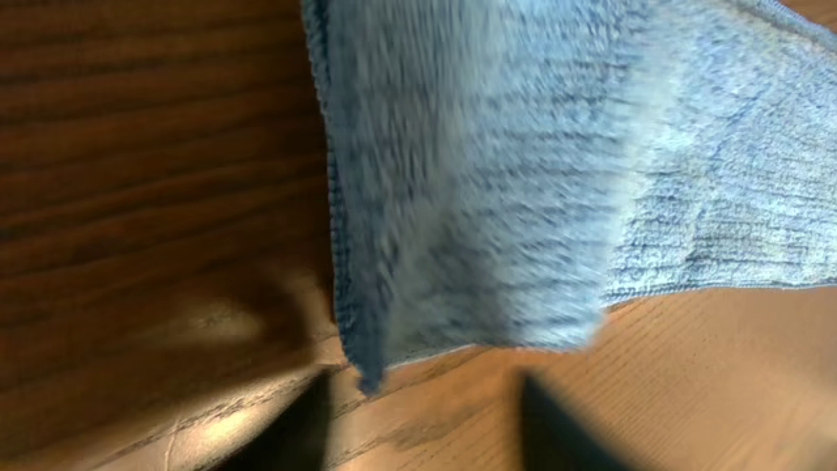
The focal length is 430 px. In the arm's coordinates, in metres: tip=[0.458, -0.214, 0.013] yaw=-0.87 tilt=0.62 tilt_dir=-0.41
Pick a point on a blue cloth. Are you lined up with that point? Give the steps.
Blue cloth: at (582, 143)
Spot straight below the gripper: (392, 364)
Gap right in the image ≈ 0.052 m
Gap up in the image ≈ 0.053 m
Image right, in the arm's axes = (cos(yaw), sin(yaw)) = (cos(-0.87), sin(-0.87)) = (0.645, -0.764)
Image up, in the arm's axes = (-sin(yaw), cos(yaw)) = (0.764, 0.645)
Move = gap right × image right + gap up × image up = 0.052 × (0.645, -0.764) + 0.053 × (0.764, 0.645) = (0.074, -0.006) m
Target = tip + move = (0.458, -0.214) + (0.074, -0.006) = (0.532, -0.220) m
Distance to move = √(0.074² + (-0.006)²) = 0.074 m
Lined up (within 0.02 m)? 0.074 ≥ 0.02, so no
